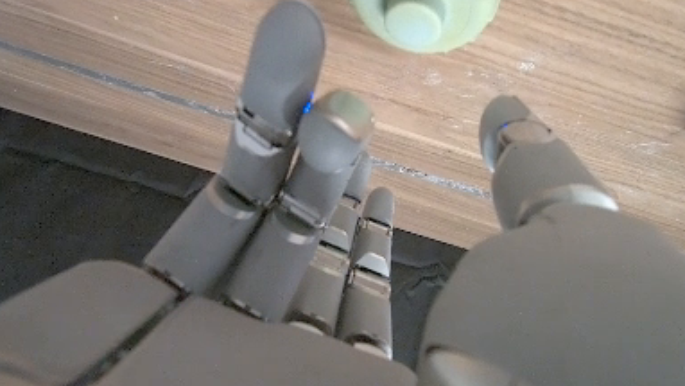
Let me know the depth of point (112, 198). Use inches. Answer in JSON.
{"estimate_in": 24}
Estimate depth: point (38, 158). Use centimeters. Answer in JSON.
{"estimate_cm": 61}
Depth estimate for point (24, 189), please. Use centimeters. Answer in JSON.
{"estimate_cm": 60}
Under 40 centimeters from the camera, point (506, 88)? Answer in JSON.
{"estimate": true}
